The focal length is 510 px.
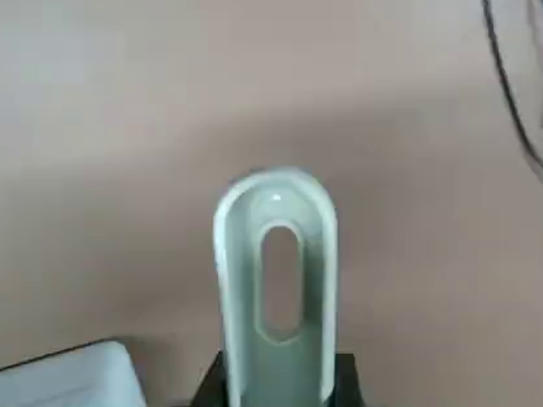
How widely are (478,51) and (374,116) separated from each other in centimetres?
12.3

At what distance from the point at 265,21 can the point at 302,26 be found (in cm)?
3.2

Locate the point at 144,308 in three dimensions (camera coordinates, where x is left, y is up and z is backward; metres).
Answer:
(0.111, -0.093, -0.452)

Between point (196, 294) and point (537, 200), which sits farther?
point (537, 200)

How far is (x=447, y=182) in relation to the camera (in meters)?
0.492

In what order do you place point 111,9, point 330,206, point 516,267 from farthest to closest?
1. point 516,267
2. point 111,9
3. point 330,206

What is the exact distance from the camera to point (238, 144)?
0.441 metres

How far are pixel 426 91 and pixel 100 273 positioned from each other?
0.336 metres

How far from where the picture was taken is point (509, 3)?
0.469m

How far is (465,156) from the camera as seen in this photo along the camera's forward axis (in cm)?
49.0

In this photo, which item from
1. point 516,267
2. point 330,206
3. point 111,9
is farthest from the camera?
point 516,267

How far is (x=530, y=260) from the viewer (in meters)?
0.532

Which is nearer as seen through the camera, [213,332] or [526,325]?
[213,332]

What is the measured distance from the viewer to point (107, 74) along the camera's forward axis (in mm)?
409

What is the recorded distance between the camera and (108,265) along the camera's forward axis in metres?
0.437

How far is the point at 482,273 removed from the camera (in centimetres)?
52.1

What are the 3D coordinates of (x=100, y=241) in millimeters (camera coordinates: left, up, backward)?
(142, -32, -433)

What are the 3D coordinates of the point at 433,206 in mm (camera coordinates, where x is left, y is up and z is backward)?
(-162, -3, -493)

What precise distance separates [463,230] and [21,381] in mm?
419

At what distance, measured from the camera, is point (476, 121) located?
48.5cm

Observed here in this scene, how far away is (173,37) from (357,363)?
355 millimetres

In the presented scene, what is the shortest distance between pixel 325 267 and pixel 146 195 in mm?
334

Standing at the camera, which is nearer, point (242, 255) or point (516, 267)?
point (242, 255)
